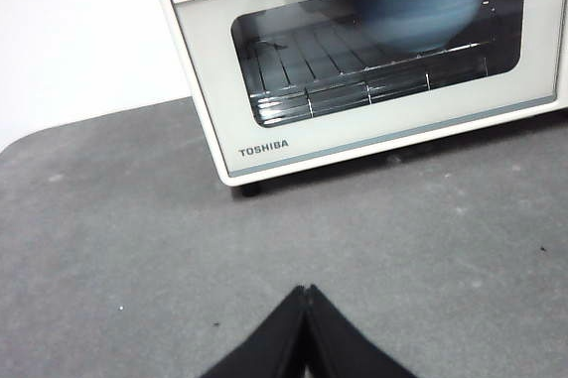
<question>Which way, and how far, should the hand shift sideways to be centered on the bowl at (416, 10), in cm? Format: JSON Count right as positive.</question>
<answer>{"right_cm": 8.3}</answer>
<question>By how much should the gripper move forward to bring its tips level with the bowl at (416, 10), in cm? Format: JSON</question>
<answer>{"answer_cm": 25.4}</answer>
